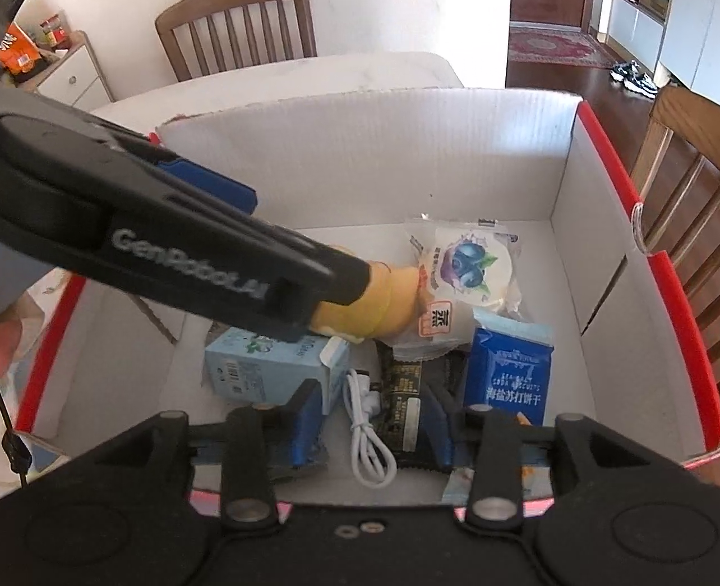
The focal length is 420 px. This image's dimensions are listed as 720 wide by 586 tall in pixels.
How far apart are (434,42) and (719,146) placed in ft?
3.04

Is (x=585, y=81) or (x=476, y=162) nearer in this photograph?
(x=476, y=162)

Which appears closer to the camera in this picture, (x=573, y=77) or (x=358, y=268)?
(x=358, y=268)

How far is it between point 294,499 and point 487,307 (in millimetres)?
145

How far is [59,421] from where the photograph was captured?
0.15m

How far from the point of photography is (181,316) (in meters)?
0.28

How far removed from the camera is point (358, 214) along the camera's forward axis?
30.2 cm

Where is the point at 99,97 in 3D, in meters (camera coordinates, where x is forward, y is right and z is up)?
(1.059, -0.856, 0.633)

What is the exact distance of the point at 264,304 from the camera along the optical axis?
0.10m

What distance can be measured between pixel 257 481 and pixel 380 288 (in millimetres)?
161

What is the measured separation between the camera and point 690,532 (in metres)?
0.04

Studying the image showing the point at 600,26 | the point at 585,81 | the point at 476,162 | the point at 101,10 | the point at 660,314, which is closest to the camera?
the point at 660,314

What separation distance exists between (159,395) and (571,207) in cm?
29.7

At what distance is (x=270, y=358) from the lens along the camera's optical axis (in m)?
0.21

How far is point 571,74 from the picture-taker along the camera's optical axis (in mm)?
1875

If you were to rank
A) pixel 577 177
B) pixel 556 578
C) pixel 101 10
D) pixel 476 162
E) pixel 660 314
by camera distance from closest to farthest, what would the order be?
pixel 556 578 → pixel 660 314 → pixel 577 177 → pixel 476 162 → pixel 101 10

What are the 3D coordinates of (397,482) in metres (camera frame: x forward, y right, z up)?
(0.204, 0.019, -0.100)

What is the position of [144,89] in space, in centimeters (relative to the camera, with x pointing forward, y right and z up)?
(113.0, -71.6, 66.8)

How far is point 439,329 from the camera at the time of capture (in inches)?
8.43

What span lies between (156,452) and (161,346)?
203 millimetres

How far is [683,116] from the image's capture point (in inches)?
15.36

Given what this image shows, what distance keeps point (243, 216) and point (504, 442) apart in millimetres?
80
